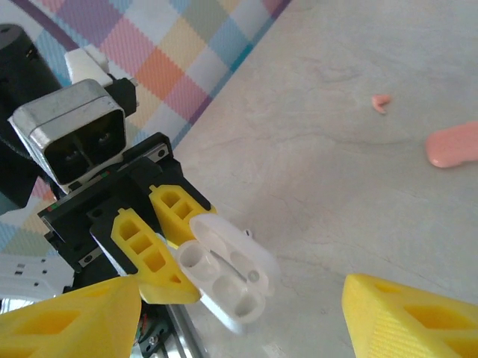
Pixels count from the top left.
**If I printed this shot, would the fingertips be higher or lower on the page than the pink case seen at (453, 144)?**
lower

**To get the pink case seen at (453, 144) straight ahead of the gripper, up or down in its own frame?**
down

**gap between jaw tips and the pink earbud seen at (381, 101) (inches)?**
15.9

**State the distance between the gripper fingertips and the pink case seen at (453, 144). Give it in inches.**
13.0

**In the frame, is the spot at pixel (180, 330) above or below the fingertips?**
below

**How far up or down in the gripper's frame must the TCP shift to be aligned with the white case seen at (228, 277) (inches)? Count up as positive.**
-1.7

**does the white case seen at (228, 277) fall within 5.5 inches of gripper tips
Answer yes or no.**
yes

